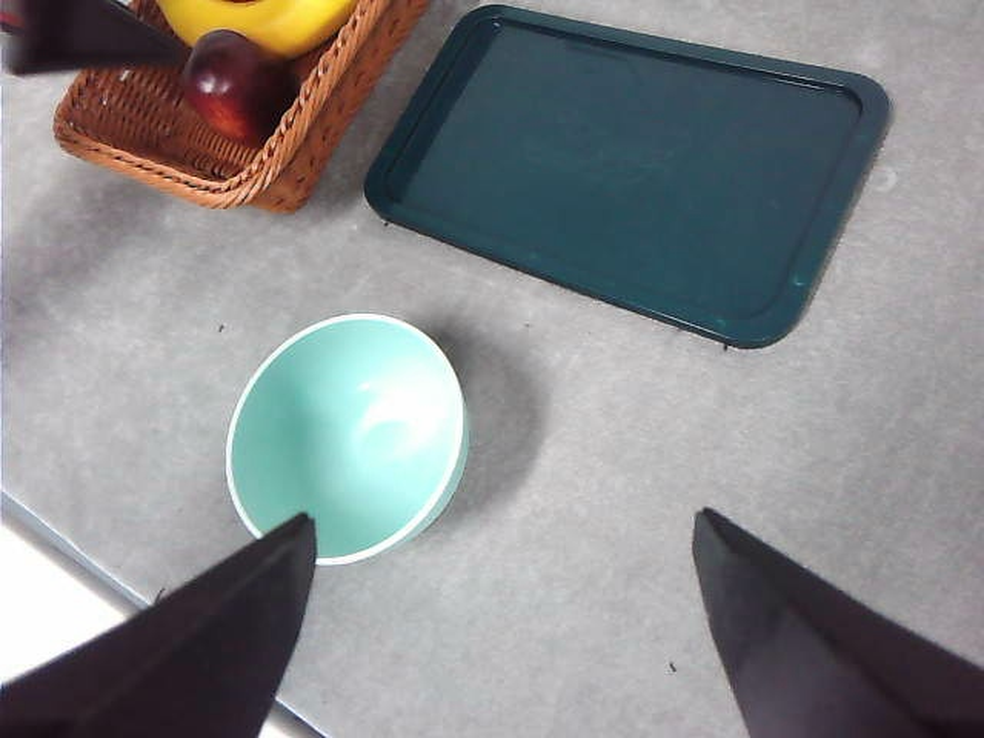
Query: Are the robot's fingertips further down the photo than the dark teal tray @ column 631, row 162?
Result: yes
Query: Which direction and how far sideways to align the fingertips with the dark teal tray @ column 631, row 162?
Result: right by 2.8 inches
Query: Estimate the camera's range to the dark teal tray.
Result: about 15.3 inches
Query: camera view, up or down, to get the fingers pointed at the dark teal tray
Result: up
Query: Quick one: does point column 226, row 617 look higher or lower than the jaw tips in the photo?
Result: lower
